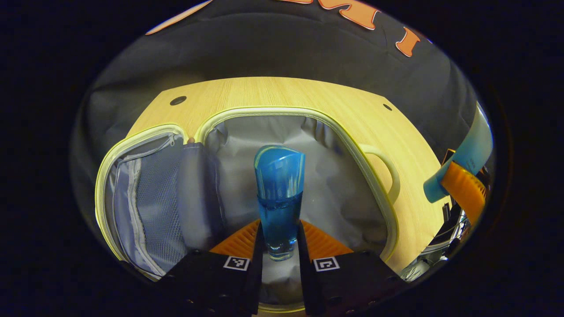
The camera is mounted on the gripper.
Find the real distance, not the image one, between point [225, 143] and point [325, 160].

approx. 17.7 centimeters

Less than 10 centimeters from the camera: is that where point [194, 131] is?

no

I want to know how far point [357, 167] is from the camera.

approx. 18.9 centimeters

